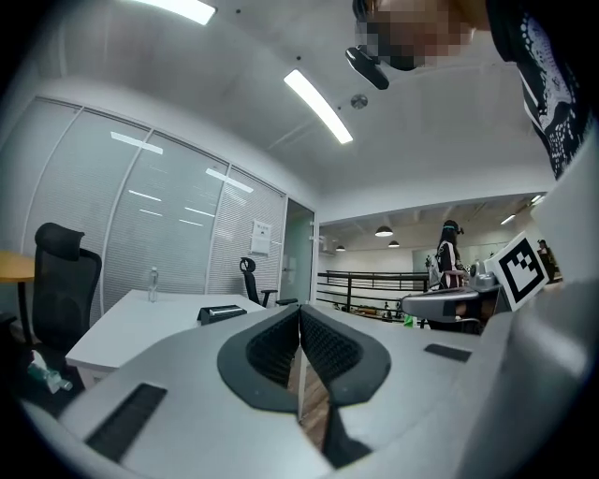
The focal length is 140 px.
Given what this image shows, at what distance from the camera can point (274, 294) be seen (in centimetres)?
210.3

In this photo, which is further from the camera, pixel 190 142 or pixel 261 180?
pixel 261 180

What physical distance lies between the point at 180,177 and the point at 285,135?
1.654 m

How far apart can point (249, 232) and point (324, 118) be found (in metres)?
1.795

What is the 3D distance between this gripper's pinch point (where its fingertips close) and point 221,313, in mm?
678

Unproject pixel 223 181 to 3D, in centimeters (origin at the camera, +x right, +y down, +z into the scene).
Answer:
(-97.6, -74.1, 163.4)

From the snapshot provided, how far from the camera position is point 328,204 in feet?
10.460

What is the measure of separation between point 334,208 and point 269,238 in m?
1.711

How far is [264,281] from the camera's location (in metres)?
1.994

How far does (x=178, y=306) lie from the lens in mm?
705

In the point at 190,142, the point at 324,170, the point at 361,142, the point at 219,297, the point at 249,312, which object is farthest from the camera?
the point at 324,170

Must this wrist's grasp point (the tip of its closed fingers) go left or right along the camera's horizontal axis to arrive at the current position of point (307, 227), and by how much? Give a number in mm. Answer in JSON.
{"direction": "right", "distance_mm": 196}

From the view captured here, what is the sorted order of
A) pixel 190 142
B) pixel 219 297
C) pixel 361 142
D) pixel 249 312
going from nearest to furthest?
pixel 249 312, pixel 219 297, pixel 190 142, pixel 361 142

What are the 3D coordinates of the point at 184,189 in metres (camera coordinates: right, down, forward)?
(-1.261, -0.540, 1.272)

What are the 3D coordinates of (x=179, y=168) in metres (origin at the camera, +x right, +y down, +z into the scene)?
(-1.342, -0.780, 1.211)

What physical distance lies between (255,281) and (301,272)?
1197 millimetres

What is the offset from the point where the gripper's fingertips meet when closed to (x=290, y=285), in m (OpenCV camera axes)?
(-0.153, 0.858, 2.468)

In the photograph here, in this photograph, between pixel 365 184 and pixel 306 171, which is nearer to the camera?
pixel 365 184

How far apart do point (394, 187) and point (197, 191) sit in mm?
3098

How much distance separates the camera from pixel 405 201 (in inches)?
81.06

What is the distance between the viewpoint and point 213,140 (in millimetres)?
1530

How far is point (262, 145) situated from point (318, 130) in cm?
112.7

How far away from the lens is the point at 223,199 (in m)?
1.630

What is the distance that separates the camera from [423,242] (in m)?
3.551

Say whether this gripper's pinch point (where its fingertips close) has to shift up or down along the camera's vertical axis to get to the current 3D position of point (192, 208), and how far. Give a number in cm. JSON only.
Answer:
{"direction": "up", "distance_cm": 38.4}

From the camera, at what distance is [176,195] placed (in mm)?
1200

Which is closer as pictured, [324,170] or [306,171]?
[306,171]
